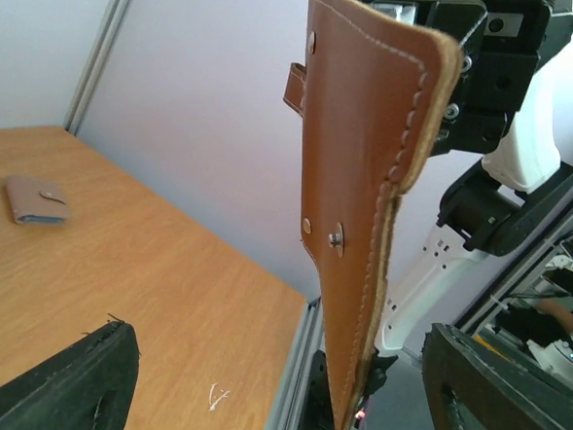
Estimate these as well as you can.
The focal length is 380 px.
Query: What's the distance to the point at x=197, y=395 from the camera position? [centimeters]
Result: The point at x=197, y=395 sits about 49.2 cm away.
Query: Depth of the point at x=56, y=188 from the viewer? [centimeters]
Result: That's 63.5 cm.
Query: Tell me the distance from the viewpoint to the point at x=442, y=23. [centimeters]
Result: 15.4 cm or so.
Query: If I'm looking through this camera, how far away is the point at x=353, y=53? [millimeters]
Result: I'd estimate 94 mm.
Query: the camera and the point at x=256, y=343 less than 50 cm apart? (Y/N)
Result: N
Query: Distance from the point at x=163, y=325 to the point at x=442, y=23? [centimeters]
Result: My estimate is 52.8 cm.
